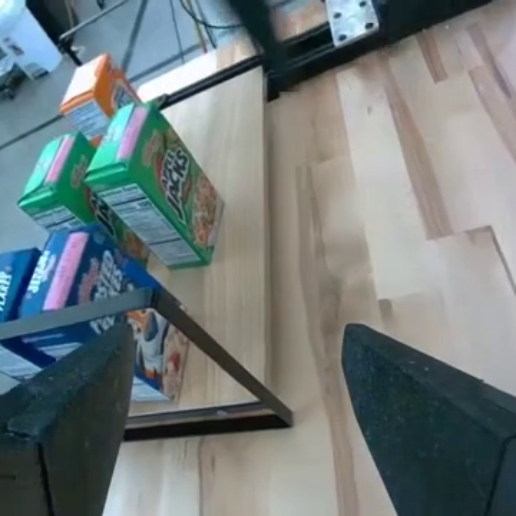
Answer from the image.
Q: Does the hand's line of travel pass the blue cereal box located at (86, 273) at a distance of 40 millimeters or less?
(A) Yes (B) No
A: B
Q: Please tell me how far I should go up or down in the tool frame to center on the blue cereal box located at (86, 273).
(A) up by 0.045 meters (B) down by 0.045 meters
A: B
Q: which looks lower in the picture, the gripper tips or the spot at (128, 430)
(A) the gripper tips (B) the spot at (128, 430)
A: B
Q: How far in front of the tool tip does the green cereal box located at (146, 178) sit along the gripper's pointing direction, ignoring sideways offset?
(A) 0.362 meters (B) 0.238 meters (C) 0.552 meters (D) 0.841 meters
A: B
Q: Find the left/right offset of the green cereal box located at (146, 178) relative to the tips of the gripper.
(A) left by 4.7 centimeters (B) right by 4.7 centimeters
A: A
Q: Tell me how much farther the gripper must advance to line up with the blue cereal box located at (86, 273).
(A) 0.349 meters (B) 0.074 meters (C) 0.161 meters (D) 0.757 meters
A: C
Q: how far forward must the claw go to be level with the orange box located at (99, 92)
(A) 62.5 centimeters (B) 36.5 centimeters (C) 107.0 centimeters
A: B
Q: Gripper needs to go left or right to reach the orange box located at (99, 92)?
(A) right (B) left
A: B
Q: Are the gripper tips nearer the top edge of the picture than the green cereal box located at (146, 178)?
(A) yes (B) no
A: B
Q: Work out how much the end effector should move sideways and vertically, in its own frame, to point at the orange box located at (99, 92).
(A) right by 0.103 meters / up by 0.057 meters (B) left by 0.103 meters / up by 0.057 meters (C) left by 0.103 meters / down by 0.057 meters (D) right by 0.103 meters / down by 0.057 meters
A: B
